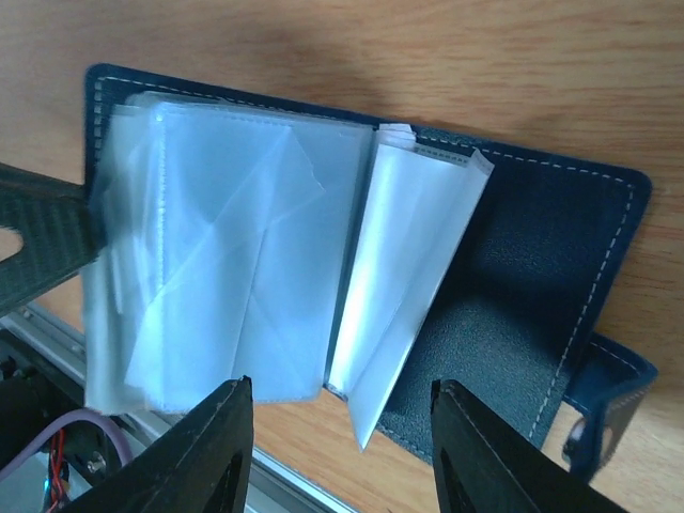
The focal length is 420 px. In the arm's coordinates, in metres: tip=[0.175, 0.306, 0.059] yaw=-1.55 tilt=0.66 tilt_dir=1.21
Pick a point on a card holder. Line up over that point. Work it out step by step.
Card holder: at (509, 323)
Going straight down, the gripper lands at: (406, 352)
Gap right in the image ≈ 0.024 m
Gap up in the image ≈ 0.009 m
Image right, in the arm's axes = (cos(yaw), sin(yaw)) = (cos(-1.55), sin(-1.55)) = (0.021, -1.000)
Image up, in the arm's axes = (-sin(yaw), cos(yaw)) = (1.000, 0.021)
Move = gap right × image right + gap up × image up = 0.024 × (0.021, -1.000) + 0.009 × (1.000, 0.021) = (0.010, -0.024) m
Goal = tip + move = (0.175, 0.306) + (0.010, -0.024) = (0.185, 0.282) m
Length of the move = √(0.010² + (-0.024)²) = 0.026 m
Already lined up (within 0.02 m)? 0.026 ≥ 0.02, so no
